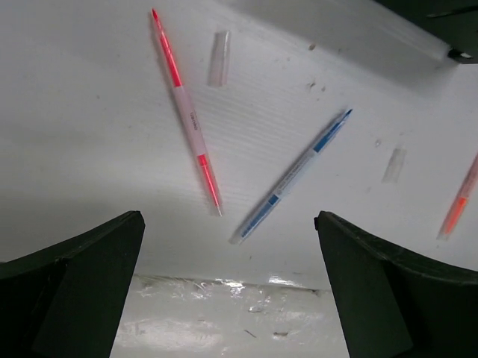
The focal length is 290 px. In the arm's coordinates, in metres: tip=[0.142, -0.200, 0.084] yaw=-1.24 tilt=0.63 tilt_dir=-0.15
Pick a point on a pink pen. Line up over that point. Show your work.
Pink pen: pixel (183, 100)
Where the gripper would land: (199, 172)
Gap right in the image ≈ -0.009 m
Gap up in the image ≈ 0.052 m
Image right, in the arm's axes = (cos(yaw), sin(yaw)) = (cos(-1.24), sin(-1.24)) = (0.325, -0.946)
Image up, in the arm's axes = (-sin(yaw), cos(yaw)) = (0.946, 0.325)
Move = gap right * image right + gap up * image up = -0.009 * (0.325, -0.946) + 0.052 * (0.946, 0.325) = (0.046, 0.025) m
New position = tip + move = (0.142, -0.200) + (0.046, 0.025) = (0.188, -0.175) m
Length of the move = sqrt(0.046^2 + 0.025^2) = 0.052 m
Lined up before moving (within 0.02 m)? 0.052 >= 0.02, so no
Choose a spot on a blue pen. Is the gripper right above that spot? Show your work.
Blue pen: pixel (293, 175)
Where the gripper would land: (199, 172)
Gap right in the image ≈ 0.079 m
Gap up in the image ≈ -0.011 m
Image right, in the arm's axes = (cos(yaw), sin(yaw)) = (cos(-1.24), sin(-1.24)) = (0.325, -0.946)
Image up, in the arm's axes = (-sin(yaw), cos(yaw)) = (0.946, 0.325)
Move = gap right * image right + gap up * image up = 0.079 * (0.325, -0.946) + (-0.011) * (0.946, 0.325) = (0.015, -0.078) m
New position = tip + move = (0.142, -0.200) + (0.015, -0.078) = (0.157, -0.278) m
Length of the move = sqrt(0.015^2 + (-0.078)^2) = 0.079 m
Lined up (within 0.02 m)? 0.079 >= 0.02, so no
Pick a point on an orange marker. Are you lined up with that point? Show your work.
Orange marker: pixel (455, 212)
Where the gripper would land: (199, 172)
Gap right in the image ≈ 0.295 m
Gap up in the image ≈ -0.079 m
Image right, in the arm's axes = (cos(yaw), sin(yaw)) = (cos(-1.24), sin(-1.24)) = (0.325, -0.946)
Image up, in the arm's axes = (-sin(yaw), cos(yaw)) = (0.946, 0.325)
Move = gap right * image right + gap up * image up = 0.295 * (0.325, -0.946) + (-0.079) * (0.946, 0.325) = (0.021, -0.305) m
New position = tip + move = (0.142, -0.200) + (0.021, -0.305) = (0.163, -0.505) m
Length of the move = sqrt(0.021^2 + (-0.305)^2) = 0.306 m
Lined up (within 0.02 m)? 0.306 >= 0.02, so no
